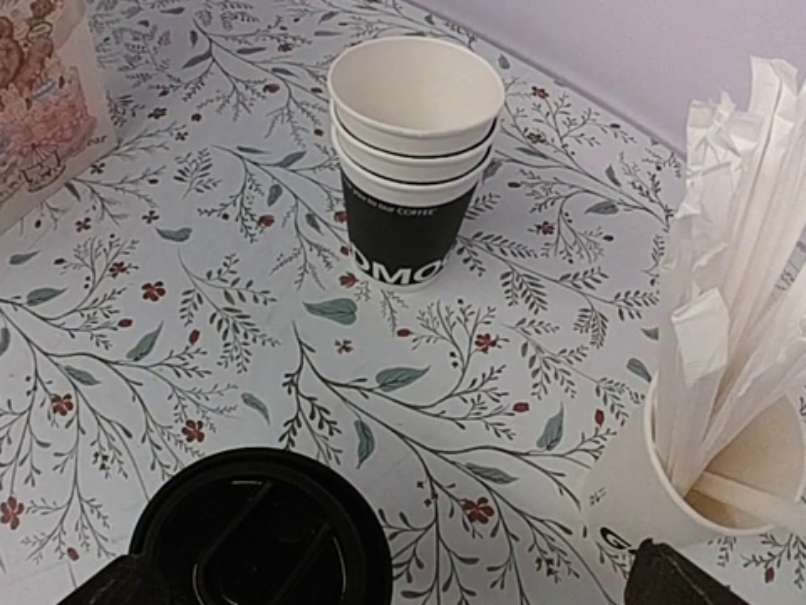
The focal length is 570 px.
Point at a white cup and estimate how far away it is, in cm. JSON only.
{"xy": [413, 96], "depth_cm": 30.3}
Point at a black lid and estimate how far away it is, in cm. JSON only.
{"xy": [268, 548], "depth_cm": 16.4}
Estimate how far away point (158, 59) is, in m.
0.52
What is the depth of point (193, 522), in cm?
16.5
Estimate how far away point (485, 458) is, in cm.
30.7
